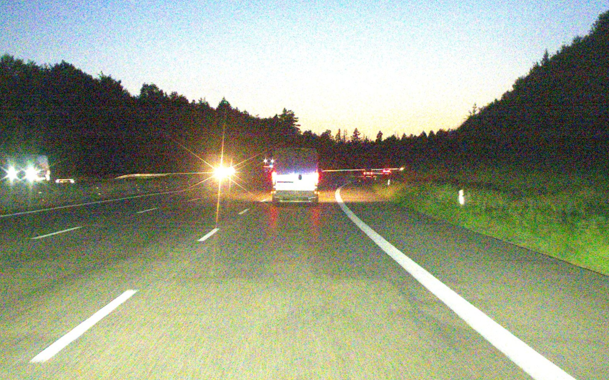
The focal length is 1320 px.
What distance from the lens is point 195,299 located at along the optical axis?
15.7m

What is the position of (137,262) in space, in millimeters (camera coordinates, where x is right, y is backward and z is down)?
(-2768, -21798, 1193)

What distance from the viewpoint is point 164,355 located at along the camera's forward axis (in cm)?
1107

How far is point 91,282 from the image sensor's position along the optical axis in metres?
18.0

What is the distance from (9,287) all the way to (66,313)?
3.17 metres

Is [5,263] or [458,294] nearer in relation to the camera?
[458,294]

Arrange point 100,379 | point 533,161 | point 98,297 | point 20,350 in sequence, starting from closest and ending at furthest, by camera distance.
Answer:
point 100,379, point 20,350, point 98,297, point 533,161

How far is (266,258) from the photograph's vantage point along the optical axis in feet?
76.2

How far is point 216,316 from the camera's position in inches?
554

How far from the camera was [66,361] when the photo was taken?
10.7 metres

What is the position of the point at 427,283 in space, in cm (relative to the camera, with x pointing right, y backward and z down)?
(170, -1817, 129)

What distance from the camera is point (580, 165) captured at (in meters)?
48.7

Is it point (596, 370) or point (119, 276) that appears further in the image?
point (119, 276)

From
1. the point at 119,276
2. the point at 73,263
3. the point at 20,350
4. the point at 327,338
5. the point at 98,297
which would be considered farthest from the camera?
the point at 73,263

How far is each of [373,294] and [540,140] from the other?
50654 millimetres

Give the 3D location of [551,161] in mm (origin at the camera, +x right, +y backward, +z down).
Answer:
(10847, -57978, -1248)

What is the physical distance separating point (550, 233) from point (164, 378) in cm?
1909

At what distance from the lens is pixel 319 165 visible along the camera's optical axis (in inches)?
2179

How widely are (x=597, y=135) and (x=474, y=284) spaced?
125 ft

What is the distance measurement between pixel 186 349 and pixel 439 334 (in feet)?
8.73

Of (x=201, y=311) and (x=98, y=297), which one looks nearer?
(x=201, y=311)

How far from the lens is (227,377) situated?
32.5ft

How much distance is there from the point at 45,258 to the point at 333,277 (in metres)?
5.83
